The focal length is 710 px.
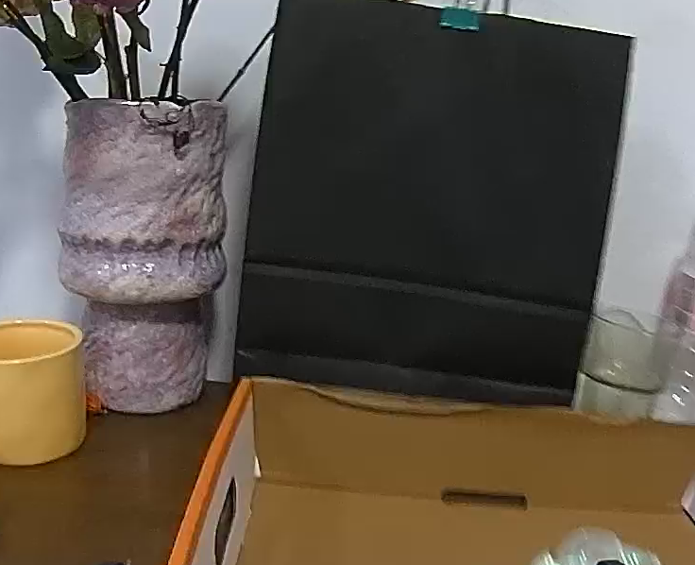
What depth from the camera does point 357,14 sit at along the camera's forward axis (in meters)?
0.471

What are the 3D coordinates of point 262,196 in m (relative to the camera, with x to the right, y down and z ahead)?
(-0.059, -0.061, 0.488)

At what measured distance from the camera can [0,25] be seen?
420 mm

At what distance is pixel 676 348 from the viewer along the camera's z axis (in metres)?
0.561

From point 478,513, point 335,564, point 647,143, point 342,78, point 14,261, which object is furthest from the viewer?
point 14,261

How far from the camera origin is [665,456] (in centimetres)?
44.2

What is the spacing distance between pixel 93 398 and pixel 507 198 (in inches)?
13.55

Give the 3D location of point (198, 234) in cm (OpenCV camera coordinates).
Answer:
(-10.8, -3.6, 51.0)

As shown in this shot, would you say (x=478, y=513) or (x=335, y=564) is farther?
(x=478, y=513)

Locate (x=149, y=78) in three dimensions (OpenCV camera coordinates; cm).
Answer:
(-17.0, -18.0, 58.0)

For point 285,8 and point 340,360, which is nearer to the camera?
point 285,8

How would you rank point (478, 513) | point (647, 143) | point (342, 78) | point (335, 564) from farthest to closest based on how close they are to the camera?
point (647, 143) → point (342, 78) → point (478, 513) → point (335, 564)

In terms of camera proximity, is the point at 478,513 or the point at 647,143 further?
the point at 647,143

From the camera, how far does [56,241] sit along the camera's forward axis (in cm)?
61.8

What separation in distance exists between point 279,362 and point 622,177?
335mm

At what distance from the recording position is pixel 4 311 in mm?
634

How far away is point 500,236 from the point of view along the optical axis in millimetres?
484

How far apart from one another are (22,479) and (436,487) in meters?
0.276

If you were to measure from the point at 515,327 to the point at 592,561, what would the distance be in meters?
0.228

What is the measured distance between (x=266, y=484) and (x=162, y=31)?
0.391 metres

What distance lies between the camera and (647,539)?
41.6 cm

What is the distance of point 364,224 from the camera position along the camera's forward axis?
49.2 cm

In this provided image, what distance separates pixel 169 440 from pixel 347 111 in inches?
10.49
